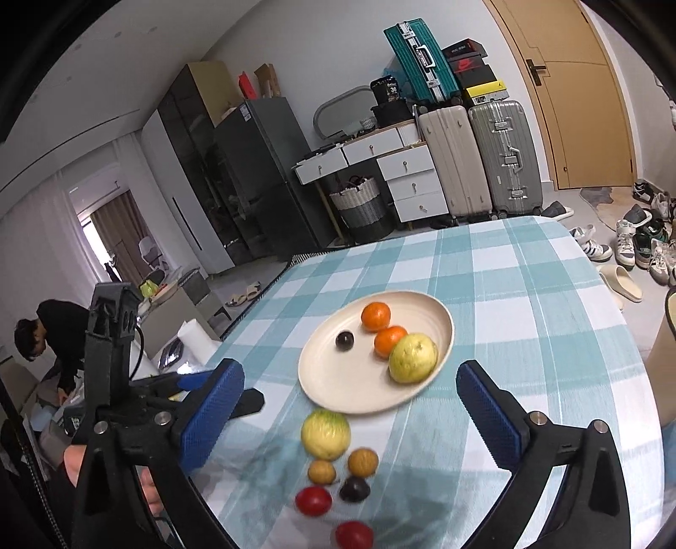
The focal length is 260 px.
Question: Which one is deeper in the image, the cream plate near (329, 380) or the dark plum near (355, 489)?
Answer: cream plate

Question: How far into the scene is the point at (461, 125), counting from the camera in metres? Just the number.
Answer: 1.29

Question: How far is the point at (480, 123) from me, looking through this camera in metres? Just the number.
Answer: 1.23

Question: In terms of distance to the camera, which is greater: the yellow-green guava near (412, 357) or the point at (425, 106)?
Answer: point at (425, 106)

Question: What's the camera's distance to the point at (202, 162) in metres? Just the number.
Answer: 2.28

Question: what depth is the point at (328, 202) at
(in metres) Just the number.
Answer: 2.17

Question: Estimate the distance from the camera to the point at (276, 254). (in metres) Just the number.
Answer: 2.56

Question: Give me the depth of the point at (559, 198). (in metres) Just the number.
Answer: 1.48

